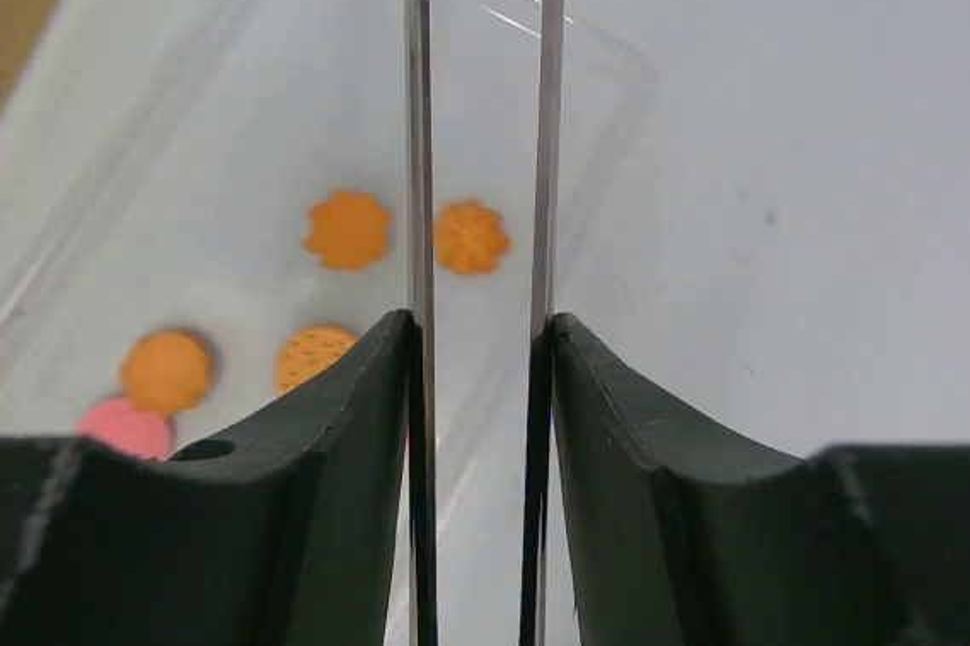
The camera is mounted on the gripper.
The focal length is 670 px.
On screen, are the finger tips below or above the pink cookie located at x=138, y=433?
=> Above.
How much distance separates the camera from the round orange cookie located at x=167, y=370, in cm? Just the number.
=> 32.2
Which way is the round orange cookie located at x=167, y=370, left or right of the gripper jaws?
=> left
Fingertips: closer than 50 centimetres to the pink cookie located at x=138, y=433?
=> Yes.
